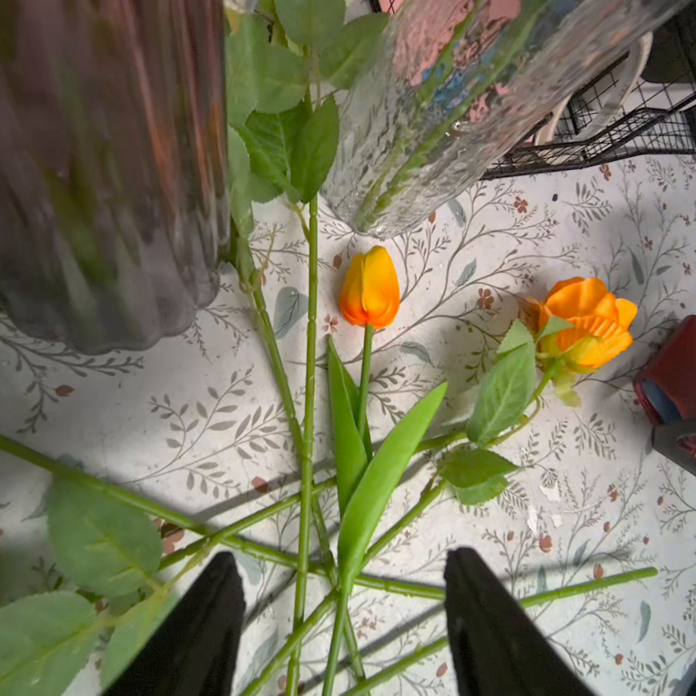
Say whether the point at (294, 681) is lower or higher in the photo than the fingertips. lower
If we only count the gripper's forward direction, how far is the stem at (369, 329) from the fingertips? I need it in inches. 5.4
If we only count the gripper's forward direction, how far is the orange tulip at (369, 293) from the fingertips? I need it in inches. 5.5
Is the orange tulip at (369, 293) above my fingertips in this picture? yes
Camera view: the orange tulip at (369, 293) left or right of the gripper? right
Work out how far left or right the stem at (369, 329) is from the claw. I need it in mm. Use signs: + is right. 17
